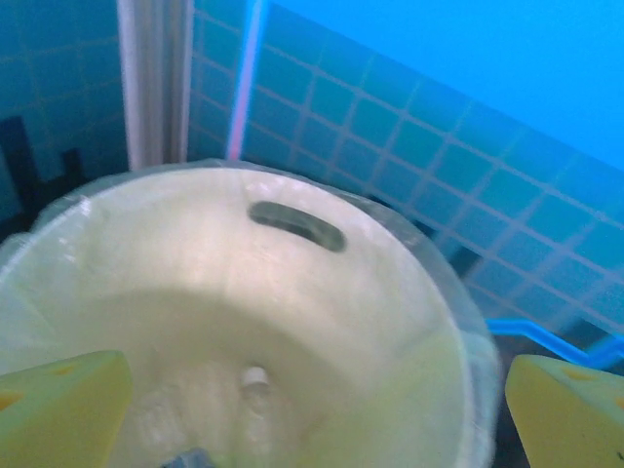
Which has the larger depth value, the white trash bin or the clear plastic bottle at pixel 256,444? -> clear plastic bottle
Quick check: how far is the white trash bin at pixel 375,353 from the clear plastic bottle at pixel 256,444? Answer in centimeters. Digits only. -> 20.6
